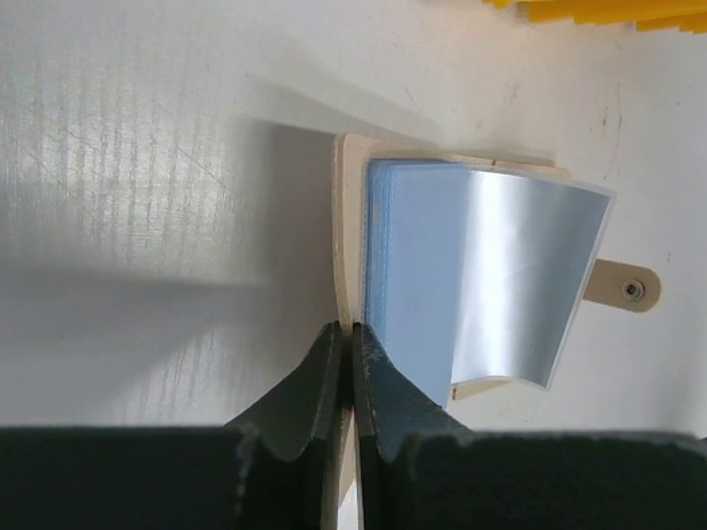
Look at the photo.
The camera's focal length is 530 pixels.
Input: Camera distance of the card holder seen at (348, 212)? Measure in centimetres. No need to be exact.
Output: 14 centimetres
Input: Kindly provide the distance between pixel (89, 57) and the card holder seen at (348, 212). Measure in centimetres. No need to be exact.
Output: 7 centimetres
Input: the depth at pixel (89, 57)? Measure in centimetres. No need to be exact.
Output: 12 centimetres
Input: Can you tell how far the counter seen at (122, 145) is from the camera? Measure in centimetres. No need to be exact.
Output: 13 centimetres
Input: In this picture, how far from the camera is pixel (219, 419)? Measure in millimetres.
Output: 159 millimetres
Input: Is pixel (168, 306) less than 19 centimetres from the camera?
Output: Yep
